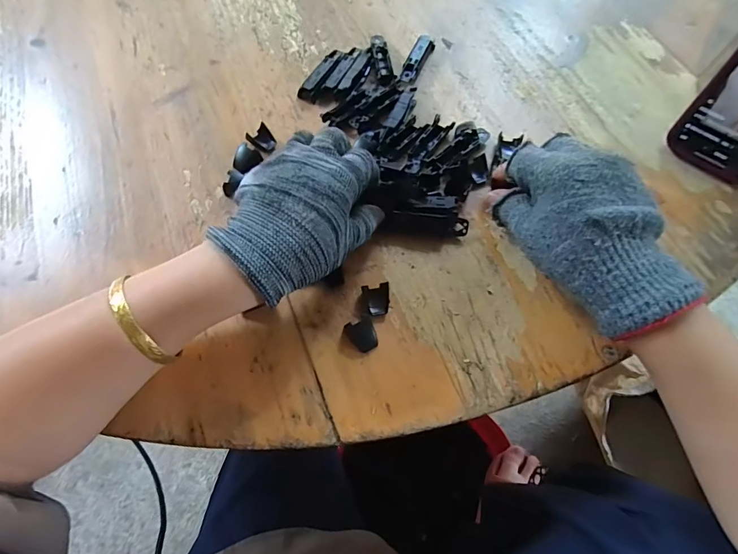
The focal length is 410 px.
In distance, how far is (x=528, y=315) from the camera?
0.929ft

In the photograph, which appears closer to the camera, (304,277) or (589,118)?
(304,277)

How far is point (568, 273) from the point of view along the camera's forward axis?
9.59 inches

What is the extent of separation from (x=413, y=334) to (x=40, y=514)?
22.9 cm

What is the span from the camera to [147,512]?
36.51 inches

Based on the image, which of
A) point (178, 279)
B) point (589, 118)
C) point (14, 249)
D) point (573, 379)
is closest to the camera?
point (178, 279)

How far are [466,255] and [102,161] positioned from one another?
1.024 ft

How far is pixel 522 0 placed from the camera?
435 mm

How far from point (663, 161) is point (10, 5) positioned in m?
0.664

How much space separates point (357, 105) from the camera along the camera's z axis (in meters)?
0.354

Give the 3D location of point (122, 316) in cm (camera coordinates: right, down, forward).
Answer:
(-13.1, 2.1, 21.6)

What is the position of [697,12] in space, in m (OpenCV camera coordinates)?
(0.353, -0.285, 0.437)

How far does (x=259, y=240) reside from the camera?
0.226m

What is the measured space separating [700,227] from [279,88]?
37.3 centimetres

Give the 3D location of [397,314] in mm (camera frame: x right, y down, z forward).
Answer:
(20, 26, 285)

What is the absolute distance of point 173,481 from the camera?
3.127 ft

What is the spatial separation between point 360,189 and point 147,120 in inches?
9.21

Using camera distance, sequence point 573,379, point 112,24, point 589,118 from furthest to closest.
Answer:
point 112,24
point 589,118
point 573,379

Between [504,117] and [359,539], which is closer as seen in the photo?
[504,117]

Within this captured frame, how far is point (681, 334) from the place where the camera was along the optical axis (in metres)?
0.220

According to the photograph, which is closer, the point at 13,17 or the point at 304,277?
the point at 304,277

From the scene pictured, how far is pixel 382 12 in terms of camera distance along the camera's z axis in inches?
16.87

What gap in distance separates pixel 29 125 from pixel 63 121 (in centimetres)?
3.0
